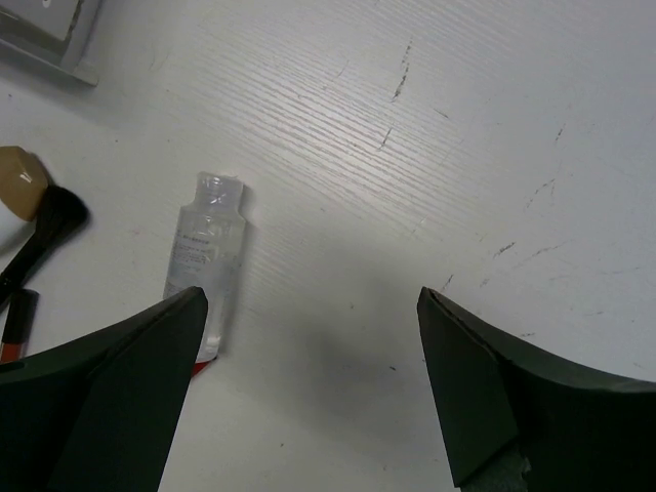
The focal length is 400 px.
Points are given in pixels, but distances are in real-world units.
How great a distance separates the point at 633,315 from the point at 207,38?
33.9 cm

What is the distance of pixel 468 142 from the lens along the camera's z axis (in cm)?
26.0

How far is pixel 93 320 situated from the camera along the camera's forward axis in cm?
29.1

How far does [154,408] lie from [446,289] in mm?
208

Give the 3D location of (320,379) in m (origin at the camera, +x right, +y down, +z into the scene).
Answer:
(-0.006, 0.090, 0.284)

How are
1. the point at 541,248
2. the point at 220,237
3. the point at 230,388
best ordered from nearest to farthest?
the point at 220,237, the point at 541,248, the point at 230,388

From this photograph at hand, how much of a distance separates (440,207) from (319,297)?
0.101m

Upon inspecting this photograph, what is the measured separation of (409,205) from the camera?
0.267 metres

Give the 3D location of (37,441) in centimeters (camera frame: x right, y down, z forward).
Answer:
(-4.7, 3.1, 6.5)

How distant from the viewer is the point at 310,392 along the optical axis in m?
0.285

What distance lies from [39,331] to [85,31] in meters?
0.215

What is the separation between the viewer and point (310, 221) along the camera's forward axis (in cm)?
27.2

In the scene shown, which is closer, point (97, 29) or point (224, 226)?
point (224, 226)

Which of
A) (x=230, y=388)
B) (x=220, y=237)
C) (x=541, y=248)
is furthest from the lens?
(x=230, y=388)

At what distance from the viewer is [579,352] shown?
26.9 centimetres

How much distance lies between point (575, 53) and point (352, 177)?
160 mm

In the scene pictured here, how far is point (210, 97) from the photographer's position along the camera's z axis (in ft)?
0.881

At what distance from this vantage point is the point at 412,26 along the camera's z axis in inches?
10.04

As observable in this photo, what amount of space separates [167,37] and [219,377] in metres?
0.237

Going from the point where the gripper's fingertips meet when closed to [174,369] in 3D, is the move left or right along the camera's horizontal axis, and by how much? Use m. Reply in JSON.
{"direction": "left", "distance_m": 0.040}

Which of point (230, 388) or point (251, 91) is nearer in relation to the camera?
point (251, 91)

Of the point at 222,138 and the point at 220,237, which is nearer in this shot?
the point at 220,237

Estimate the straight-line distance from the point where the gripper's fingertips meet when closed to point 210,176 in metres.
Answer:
0.131

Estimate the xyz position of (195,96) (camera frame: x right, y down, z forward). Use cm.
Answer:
(-9.0, -10.5, 26.9)

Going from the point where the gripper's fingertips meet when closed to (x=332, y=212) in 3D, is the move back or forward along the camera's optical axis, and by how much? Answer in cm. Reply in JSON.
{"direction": "forward", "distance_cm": 12.1}

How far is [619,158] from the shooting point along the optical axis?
0.836 ft

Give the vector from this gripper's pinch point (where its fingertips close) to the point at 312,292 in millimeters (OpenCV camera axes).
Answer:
(-5, 11, 128)
